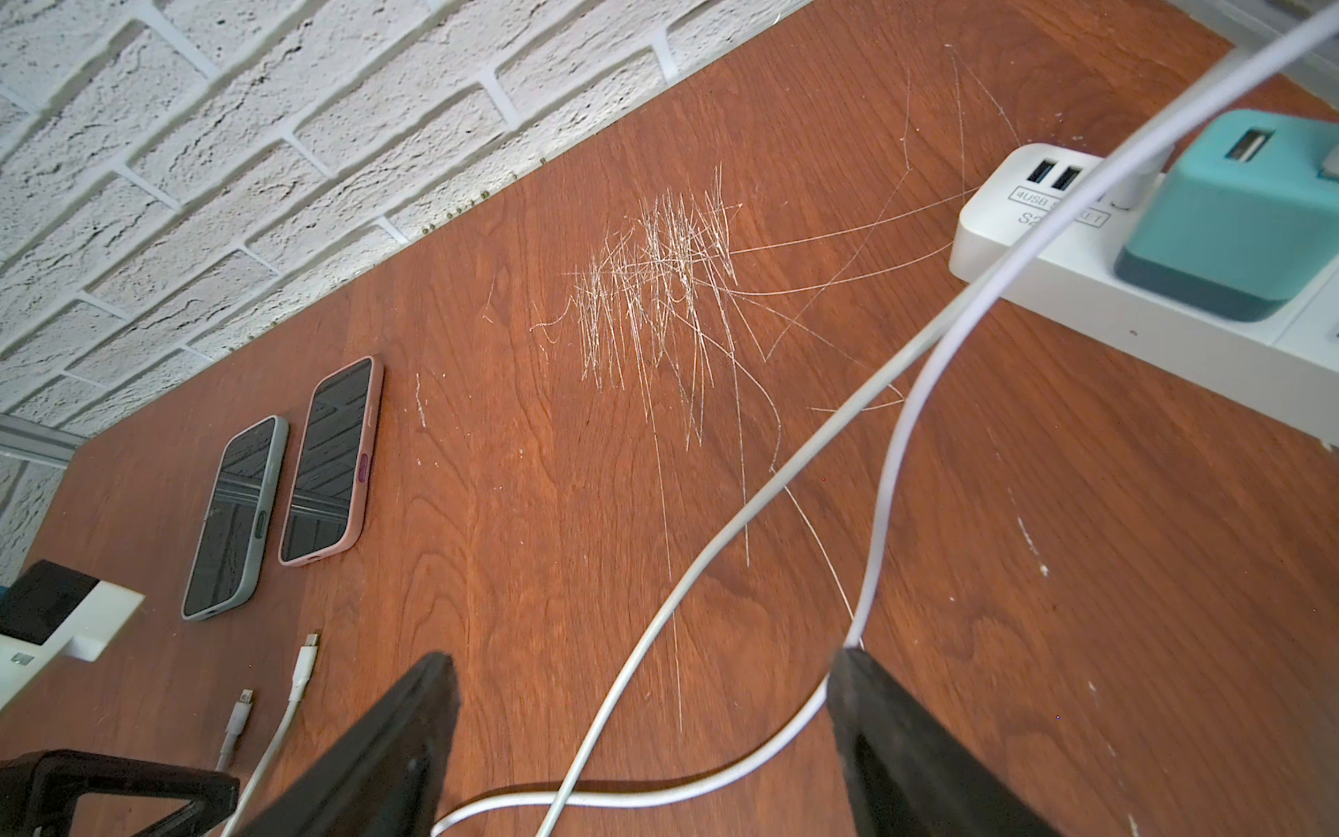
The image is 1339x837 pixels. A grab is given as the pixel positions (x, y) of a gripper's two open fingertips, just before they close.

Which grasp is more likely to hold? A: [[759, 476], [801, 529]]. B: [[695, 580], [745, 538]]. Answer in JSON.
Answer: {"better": "A", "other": "too_narrow"}

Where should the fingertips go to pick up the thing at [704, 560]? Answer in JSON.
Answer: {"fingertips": [[701, 534], [741, 587]]}

